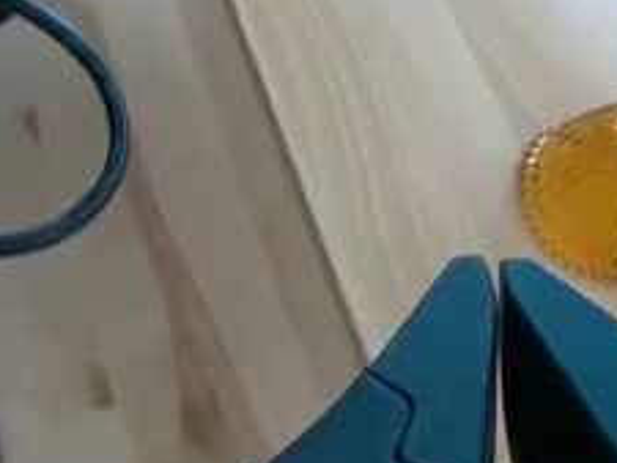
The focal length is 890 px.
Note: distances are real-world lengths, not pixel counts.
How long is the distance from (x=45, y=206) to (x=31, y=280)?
0.039m

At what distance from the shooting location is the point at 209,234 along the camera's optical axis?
46.6 centimetres

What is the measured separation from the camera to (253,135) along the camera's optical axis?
1.623 feet

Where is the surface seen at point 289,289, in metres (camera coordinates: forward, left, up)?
(0.462, 0.008, -0.028)

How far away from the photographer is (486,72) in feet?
1.172

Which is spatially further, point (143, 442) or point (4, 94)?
point (4, 94)

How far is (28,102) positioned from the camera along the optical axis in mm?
480

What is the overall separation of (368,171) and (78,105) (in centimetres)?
21.6

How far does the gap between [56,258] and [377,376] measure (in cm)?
39.2

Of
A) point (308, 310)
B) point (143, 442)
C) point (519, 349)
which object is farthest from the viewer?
point (308, 310)

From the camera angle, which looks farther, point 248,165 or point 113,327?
point 248,165

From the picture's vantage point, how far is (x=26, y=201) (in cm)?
45.7

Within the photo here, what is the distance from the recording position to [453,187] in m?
0.331

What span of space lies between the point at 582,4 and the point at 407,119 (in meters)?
0.113

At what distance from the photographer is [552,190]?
321 millimetres

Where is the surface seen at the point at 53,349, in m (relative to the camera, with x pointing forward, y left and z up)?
(0.430, 0.113, -0.052)

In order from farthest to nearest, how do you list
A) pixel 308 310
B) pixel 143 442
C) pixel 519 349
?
pixel 308 310 → pixel 143 442 → pixel 519 349

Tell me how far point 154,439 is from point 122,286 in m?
0.075

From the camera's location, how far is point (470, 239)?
32.3 centimetres

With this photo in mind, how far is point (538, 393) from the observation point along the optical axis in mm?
85

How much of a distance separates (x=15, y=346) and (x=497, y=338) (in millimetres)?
375

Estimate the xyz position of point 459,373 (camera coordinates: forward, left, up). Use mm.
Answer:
(75, -13, -12)

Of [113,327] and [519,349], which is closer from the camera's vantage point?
[519,349]
